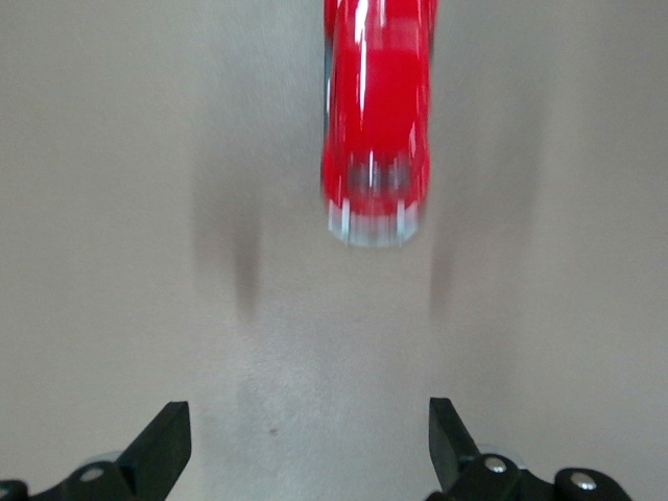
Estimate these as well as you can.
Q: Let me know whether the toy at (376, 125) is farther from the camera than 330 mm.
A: no
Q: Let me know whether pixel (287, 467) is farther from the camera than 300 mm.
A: no
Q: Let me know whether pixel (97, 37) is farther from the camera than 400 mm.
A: no
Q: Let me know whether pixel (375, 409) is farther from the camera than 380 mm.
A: no
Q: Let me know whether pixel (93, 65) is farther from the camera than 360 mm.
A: no
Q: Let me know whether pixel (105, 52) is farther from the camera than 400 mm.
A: no
